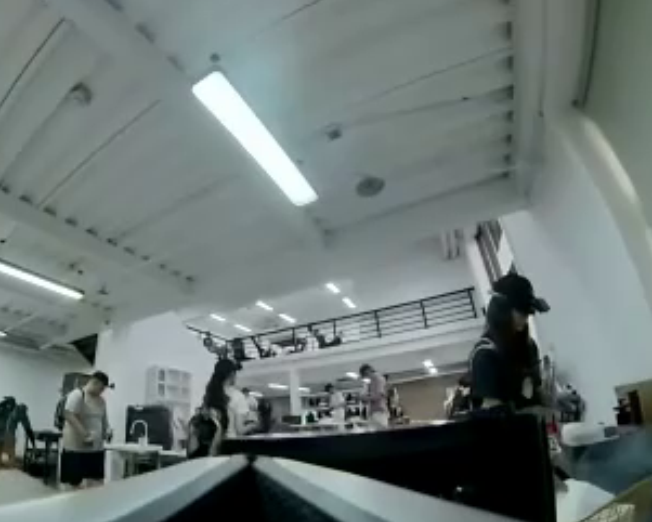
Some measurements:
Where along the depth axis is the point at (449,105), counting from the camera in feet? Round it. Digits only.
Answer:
7
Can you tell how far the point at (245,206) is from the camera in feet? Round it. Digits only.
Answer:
9
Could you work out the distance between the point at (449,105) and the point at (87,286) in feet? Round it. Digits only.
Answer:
14
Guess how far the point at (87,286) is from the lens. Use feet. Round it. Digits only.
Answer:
12
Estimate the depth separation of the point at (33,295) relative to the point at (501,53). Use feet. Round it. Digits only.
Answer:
5
